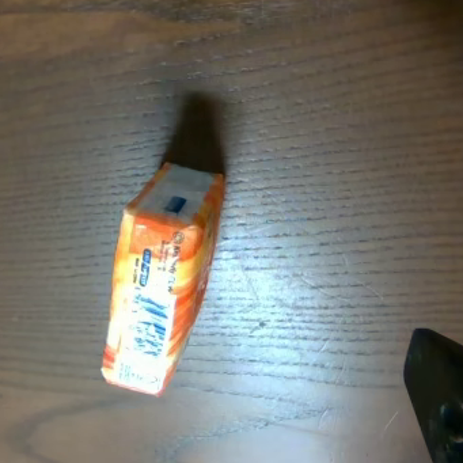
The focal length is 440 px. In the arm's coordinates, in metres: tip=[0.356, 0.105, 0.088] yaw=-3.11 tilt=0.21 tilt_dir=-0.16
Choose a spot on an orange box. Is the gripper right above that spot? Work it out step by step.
Orange box: at (166, 246)
Spot straight below the gripper: (206, 260)
Error right in the image ≈ -0.012 m
Error up in the image ≈ 0.008 m
Image right, in the arm's axes = (cos(yaw), sin(yaw)) = (cos(-3.11), sin(-3.11)) = (-1.000, -0.032)
Image up, in the arm's axes = (-sin(yaw), cos(yaw)) = (0.032, -1.000)
Move = error right × image right + error up × image up = -0.012 × (-1.000, -0.032) + 0.008 × (0.032, -1.000) = (0.012, -0.008) m
Target = tip + move = (0.356, 0.105) + (0.012, -0.008) = (0.368, 0.097) m
Distance to move = √(0.012² + (-0.008)²) = 0.014 m
Lined up (within 0.02 m)? 0.014 < 0.02, so yes
